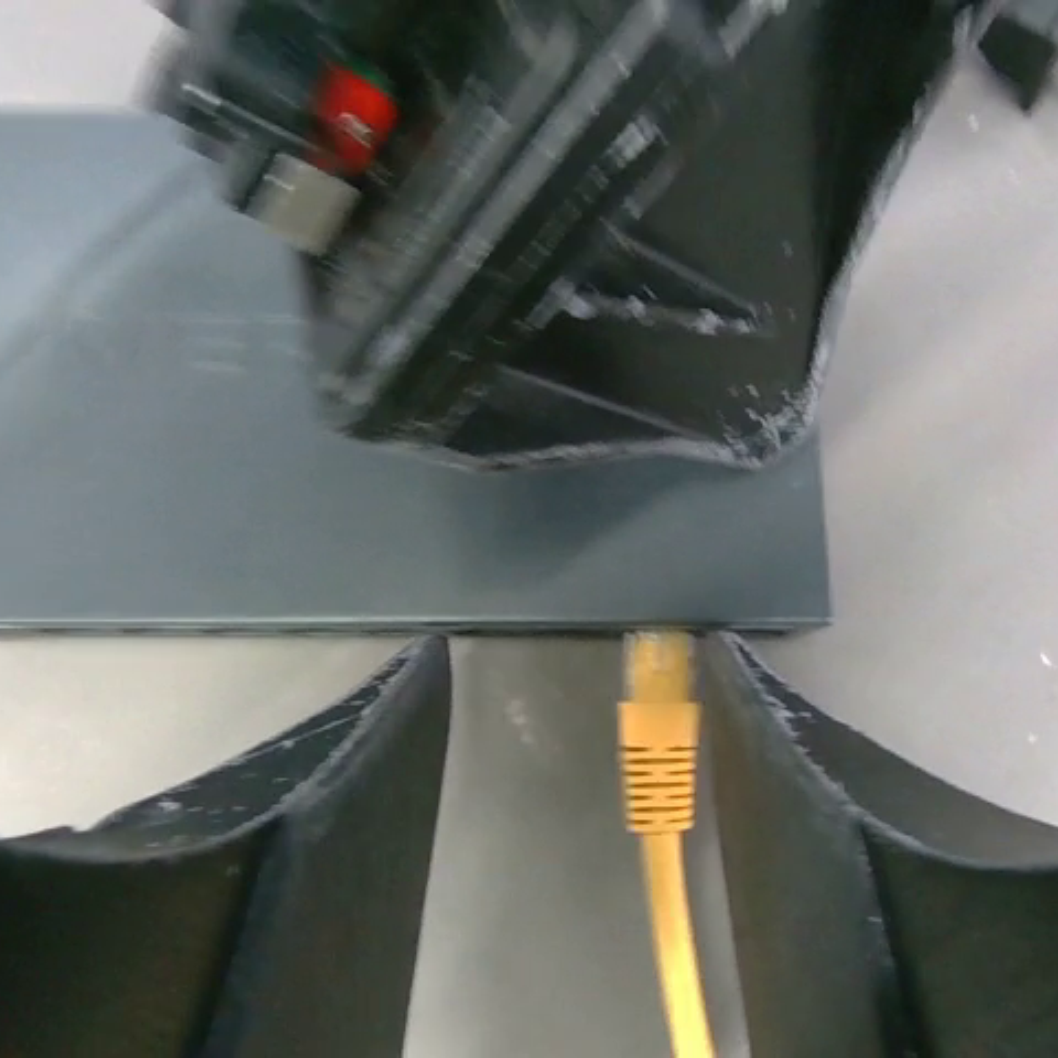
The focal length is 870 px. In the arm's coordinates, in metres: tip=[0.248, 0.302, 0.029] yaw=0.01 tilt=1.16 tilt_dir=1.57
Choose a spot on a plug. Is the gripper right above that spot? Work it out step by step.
Plug: at (1037, 42)
Going straight down, the gripper lands at: (577, 667)
Offset right in the image ≈ 0.095 m
Offset up in the image ≈ 0.128 m
Image right, in the arm's axes = (cos(yaw), sin(yaw)) = (cos(0.01), sin(0.01)) = (1.000, 0.010)
Image up, in the arm's axes = (-sin(yaw), cos(yaw)) = (-0.010, 1.000)
Move = offset right × image right + offset up × image up = 0.095 × (1.000, 0.010) + 0.128 × (-0.010, 1.000) = (0.094, 0.129) m
New position = tip + move = (0.248, 0.302) + (0.094, 0.129) = (0.342, 0.431) m
Length of the move = √(0.094² + 0.129²) = 0.160 m
Lined up (within 0.02 m)? 0.160 ≥ 0.02, so no
